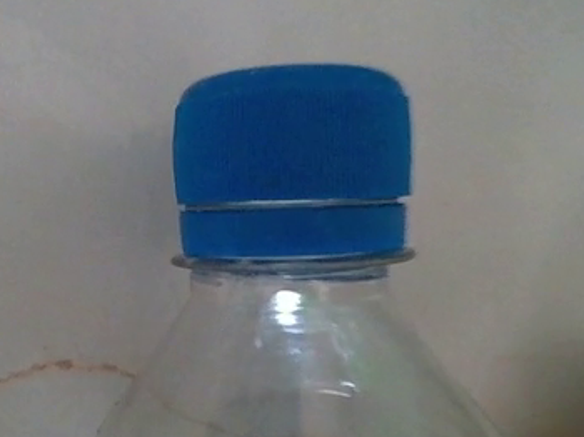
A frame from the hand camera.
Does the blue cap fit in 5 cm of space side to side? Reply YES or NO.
YES
